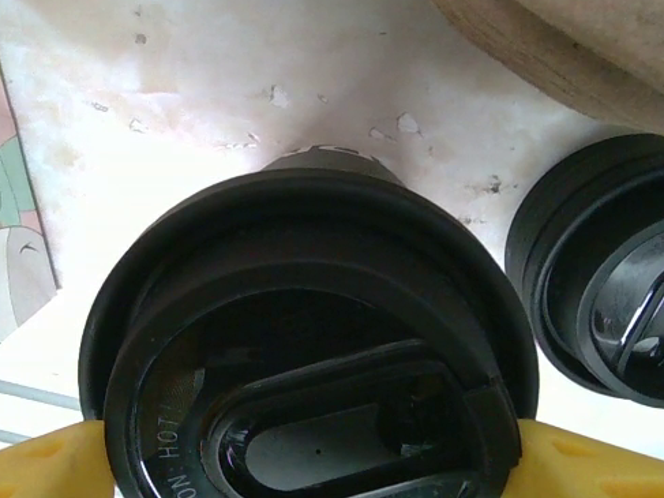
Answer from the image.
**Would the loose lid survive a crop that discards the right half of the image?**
no

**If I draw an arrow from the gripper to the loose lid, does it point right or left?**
right

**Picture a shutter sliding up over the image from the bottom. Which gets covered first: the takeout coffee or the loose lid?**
the takeout coffee

